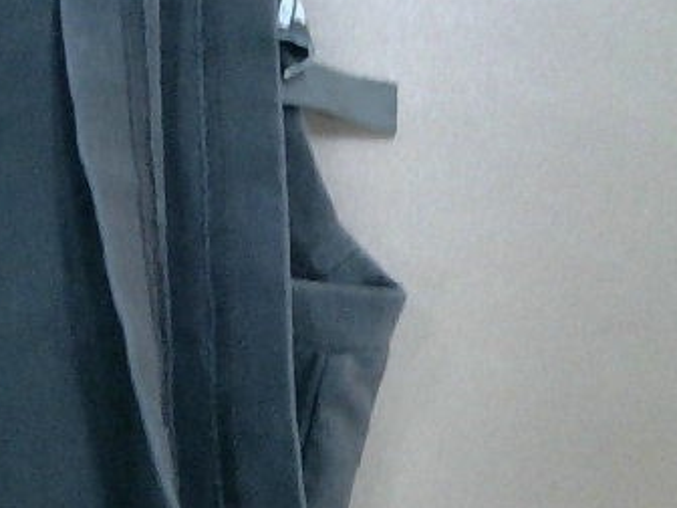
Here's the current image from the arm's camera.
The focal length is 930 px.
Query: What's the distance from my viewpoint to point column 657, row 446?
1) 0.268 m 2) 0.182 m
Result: 1) 0.268 m
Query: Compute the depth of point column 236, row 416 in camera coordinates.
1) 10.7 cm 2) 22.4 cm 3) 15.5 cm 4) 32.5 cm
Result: 2) 22.4 cm
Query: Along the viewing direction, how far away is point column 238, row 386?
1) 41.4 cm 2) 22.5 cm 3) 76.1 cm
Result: 2) 22.5 cm
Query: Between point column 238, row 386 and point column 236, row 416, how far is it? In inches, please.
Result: 0.3 in
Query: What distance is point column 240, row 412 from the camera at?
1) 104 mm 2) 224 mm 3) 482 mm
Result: 2) 224 mm
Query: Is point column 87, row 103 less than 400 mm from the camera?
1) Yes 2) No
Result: 1) Yes
